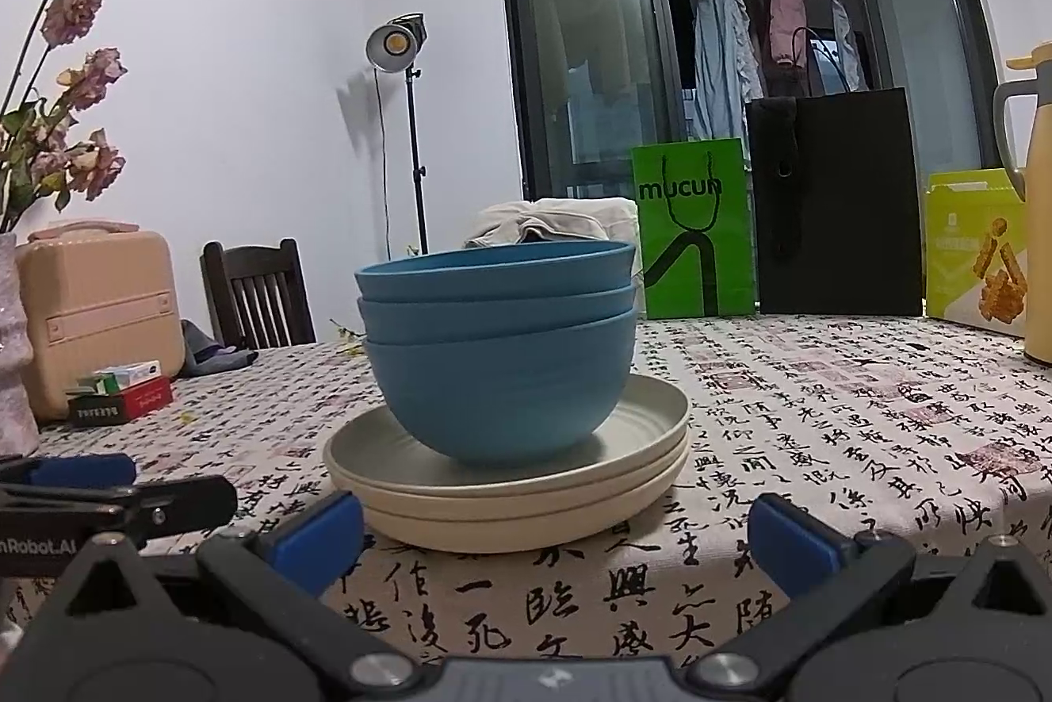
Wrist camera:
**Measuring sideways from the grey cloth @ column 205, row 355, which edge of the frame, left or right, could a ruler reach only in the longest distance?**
right

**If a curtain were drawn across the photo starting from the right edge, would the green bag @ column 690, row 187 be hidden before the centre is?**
yes

